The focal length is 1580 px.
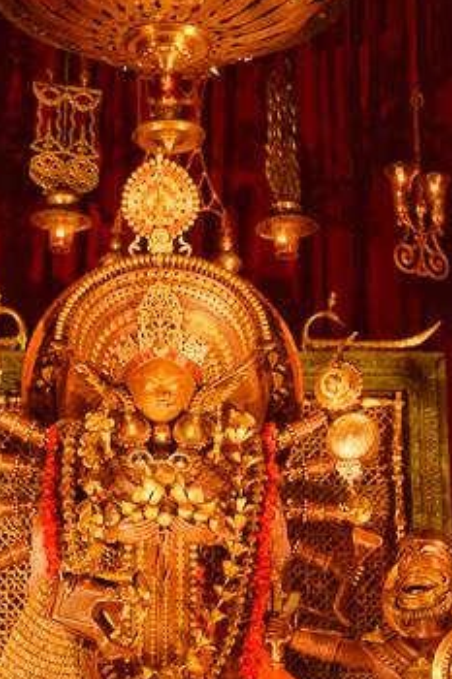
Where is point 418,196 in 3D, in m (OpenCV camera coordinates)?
(0.68, -0.50, 5.62)

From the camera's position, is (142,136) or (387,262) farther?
(387,262)

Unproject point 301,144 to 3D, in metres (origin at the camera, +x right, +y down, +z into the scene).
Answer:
(0.28, -0.72, 5.89)

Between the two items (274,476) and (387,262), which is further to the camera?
(387,262)

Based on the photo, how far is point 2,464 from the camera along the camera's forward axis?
16.3 feet

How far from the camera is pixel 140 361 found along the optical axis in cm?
500

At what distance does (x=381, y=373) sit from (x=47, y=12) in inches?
66.2

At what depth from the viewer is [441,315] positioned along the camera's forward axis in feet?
18.9

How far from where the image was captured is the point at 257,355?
16.5 ft

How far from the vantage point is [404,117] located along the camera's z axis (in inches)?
233

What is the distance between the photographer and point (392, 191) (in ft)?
18.5

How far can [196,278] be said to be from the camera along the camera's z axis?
16.7ft

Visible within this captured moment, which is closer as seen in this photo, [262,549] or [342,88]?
[262,549]

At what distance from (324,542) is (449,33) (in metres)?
2.03

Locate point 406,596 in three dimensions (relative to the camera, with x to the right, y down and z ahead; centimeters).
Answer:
(53, 76, 469)

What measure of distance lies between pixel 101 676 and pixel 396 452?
49.9 inches

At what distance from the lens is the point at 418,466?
17.5 feet

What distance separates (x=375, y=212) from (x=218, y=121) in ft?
2.21

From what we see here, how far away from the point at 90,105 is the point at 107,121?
27cm

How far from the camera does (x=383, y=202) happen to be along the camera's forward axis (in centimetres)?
586

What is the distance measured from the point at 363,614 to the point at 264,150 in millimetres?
1756
